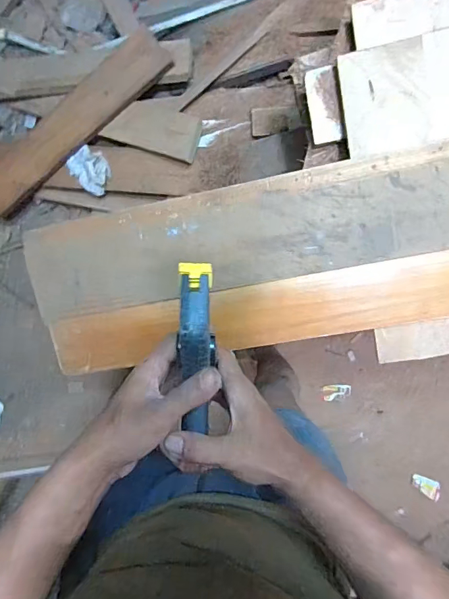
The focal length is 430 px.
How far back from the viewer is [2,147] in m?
1.261

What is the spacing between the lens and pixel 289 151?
96.7cm

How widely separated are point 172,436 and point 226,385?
0.247ft

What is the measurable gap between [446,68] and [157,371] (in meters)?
0.541

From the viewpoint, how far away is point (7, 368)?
1487 mm

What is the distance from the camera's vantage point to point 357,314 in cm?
64.2

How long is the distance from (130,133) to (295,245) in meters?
0.701

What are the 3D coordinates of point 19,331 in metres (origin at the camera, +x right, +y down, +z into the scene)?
(-0.695, 0.108, 1.471)

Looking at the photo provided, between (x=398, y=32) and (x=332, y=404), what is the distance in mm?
1079

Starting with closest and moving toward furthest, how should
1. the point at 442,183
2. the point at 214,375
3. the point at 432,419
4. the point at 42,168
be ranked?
1. the point at 214,375
2. the point at 442,183
3. the point at 42,168
4. the point at 432,419

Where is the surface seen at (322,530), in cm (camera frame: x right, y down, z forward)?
(8.5, 20.2, 37.8)

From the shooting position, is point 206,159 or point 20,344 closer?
point 206,159

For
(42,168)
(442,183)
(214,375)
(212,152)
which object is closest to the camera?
(214,375)

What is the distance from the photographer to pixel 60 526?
0.346 m

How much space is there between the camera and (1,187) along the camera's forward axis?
4.139 feet

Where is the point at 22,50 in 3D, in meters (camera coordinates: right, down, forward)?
(-0.557, -0.688, 1.198)

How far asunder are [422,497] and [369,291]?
114.9 centimetres

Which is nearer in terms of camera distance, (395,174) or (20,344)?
(395,174)

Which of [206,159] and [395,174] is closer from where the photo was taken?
[395,174]

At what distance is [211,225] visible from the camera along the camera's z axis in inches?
25.04

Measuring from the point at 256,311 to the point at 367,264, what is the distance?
0.175 meters

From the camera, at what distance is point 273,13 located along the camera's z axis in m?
0.993

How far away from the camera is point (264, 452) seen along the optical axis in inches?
15.12
